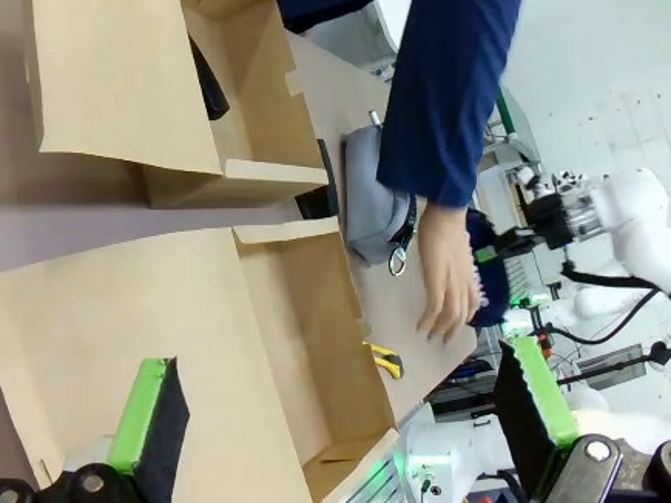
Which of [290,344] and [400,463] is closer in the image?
[290,344]

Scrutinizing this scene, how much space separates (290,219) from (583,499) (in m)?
0.591

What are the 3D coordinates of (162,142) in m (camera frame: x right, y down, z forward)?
(-0.115, -0.072, 0.357)

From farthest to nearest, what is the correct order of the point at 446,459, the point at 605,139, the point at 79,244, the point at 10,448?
the point at 605,139
the point at 446,459
the point at 79,244
the point at 10,448

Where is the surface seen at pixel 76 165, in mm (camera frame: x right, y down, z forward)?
(-203, -65, 402)

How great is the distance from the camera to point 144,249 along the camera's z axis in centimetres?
34.5

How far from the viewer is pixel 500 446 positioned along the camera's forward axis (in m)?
0.995

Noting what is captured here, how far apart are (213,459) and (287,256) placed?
0.996ft

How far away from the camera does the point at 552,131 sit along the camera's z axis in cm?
309.5

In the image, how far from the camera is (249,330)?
0.404 m

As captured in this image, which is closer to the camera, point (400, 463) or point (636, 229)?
point (636, 229)

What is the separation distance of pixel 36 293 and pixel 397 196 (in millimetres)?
558

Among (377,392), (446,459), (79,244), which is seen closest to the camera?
(79,244)

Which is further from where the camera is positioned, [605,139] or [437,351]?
[605,139]

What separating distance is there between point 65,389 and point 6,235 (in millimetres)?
126

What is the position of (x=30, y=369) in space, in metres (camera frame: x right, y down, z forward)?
(-0.166, 0.067, 0.270)

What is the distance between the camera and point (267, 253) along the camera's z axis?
1.955ft

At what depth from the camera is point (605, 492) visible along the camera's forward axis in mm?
81

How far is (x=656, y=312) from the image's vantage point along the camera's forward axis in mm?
2676

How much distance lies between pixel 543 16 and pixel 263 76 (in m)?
3.026

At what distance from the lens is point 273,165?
484mm

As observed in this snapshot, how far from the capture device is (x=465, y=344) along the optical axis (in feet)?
3.690

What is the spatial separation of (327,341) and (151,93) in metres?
0.340
